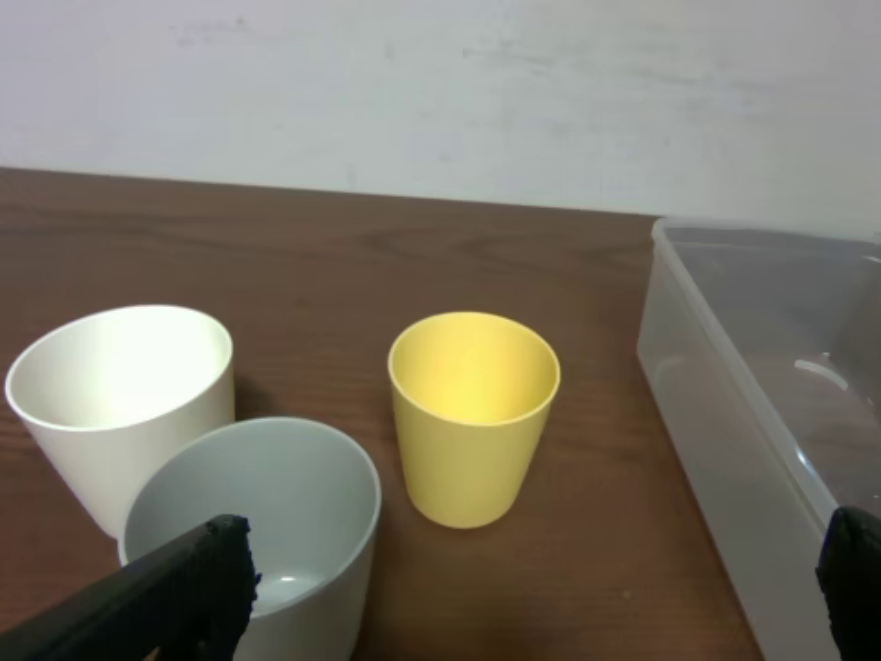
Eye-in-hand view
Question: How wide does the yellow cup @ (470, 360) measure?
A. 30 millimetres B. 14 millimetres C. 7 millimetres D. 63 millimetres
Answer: D

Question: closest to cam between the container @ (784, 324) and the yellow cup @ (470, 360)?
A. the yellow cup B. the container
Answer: A

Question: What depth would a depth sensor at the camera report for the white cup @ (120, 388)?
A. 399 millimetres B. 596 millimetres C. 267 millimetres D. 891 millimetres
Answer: C

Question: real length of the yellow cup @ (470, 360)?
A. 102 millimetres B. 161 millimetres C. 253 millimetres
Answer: A

